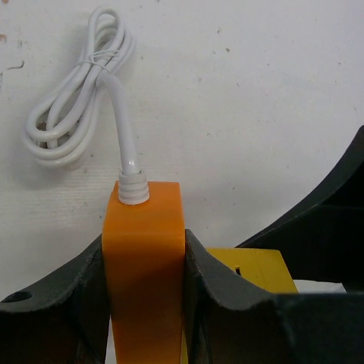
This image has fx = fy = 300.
Depth of the orange socket block at (x=143, y=251) from the viewer?
A: 0.108 meters B: 0.234 meters C: 0.050 meters D: 0.507 meters
A
Depth of pixel (x=161, y=110) from the viewer?
A: 0.321 meters B: 0.635 meters C: 0.452 meters
A
Depth of pixel (x=232, y=81) from the viewer?
A: 0.592 meters B: 0.159 meters C: 0.247 meters D: 0.382 meters
D
